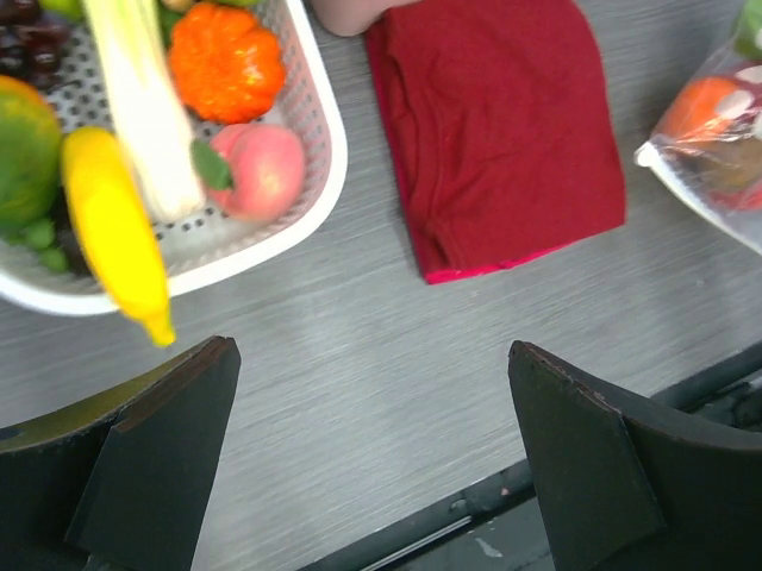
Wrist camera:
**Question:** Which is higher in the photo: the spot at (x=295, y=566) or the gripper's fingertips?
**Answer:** the gripper's fingertips

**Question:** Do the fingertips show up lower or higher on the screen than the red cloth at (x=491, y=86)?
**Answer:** lower

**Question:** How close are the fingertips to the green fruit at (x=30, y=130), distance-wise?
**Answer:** 250 millimetres

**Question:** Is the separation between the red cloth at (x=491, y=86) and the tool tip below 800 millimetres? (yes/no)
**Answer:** yes

